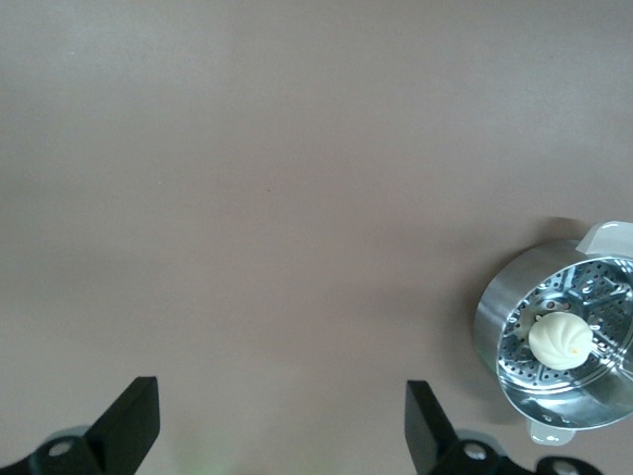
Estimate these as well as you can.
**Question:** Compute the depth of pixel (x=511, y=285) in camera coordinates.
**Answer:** 523 mm

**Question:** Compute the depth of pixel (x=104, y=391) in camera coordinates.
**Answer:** 607 mm

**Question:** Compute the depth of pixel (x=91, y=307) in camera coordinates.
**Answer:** 569 mm

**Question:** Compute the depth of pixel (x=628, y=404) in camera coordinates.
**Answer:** 548 mm

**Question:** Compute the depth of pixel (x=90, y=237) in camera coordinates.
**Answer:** 540 mm

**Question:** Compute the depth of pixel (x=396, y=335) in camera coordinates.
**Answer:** 591 mm

